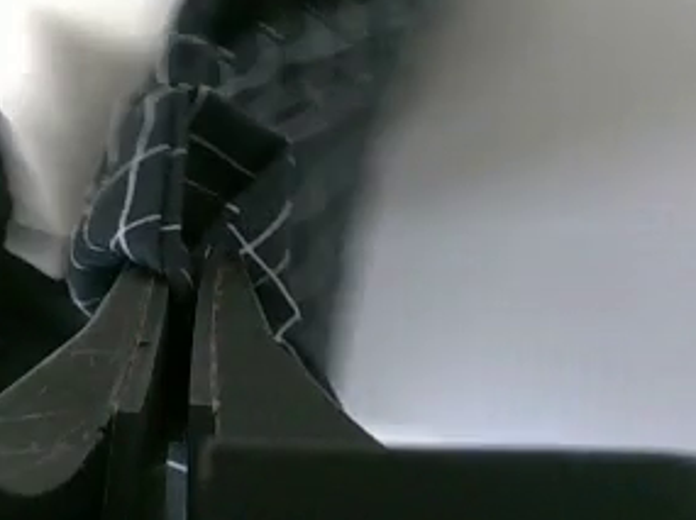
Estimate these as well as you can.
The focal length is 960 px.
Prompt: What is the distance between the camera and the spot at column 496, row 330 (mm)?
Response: Maybe 336 mm.

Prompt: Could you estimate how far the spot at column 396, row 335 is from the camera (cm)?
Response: 35.9 cm, roughly.

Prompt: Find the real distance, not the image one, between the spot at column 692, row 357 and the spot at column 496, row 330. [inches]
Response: Straight line: 2.4 in.

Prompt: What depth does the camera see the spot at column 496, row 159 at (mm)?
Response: The depth is 323 mm.

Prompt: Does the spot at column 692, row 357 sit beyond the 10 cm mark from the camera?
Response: yes

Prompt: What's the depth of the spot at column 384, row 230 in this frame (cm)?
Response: Looks like 35.3 cm.

